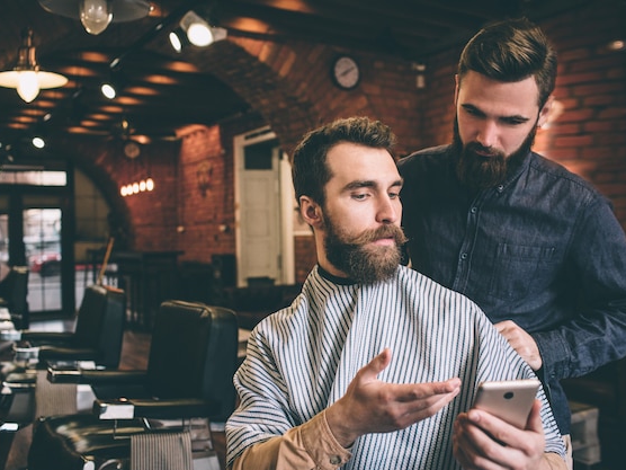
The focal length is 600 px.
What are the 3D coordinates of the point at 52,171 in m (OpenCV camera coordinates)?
(-4.62, -1.12, 10.57)

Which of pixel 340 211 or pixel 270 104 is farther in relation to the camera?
pixel 270 104

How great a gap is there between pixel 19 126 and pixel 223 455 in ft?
25.2

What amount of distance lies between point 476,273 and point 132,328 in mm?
7853

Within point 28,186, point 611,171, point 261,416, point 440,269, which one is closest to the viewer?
point 261,416

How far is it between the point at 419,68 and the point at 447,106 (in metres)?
0.46

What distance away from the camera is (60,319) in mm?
10008

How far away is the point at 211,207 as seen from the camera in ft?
31.1

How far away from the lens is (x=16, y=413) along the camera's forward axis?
2626mm

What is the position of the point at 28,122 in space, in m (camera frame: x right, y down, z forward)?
(-4.31, -1.71, 9.03)

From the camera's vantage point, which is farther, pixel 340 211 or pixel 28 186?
pixel 28 186

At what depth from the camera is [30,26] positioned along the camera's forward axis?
4152 mm

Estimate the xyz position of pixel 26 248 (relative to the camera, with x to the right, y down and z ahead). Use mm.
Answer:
(-4877, 230, 10151)

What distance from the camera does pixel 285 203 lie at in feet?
28.5

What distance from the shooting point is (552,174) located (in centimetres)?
149

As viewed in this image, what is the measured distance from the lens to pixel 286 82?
512 centimetres

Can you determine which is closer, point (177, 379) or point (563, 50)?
point (177, 379)

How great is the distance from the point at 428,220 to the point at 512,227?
219 mm

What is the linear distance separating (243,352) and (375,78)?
3.20 meters

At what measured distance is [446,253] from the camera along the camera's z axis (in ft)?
5.11

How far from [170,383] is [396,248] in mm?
1440

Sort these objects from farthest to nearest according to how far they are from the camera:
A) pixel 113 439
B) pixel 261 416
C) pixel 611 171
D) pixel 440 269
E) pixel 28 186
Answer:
pixel 28 186, pixel 611 171, pixel 113 439, pixel 440 269, pixel 261 416

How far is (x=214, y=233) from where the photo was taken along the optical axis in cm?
937
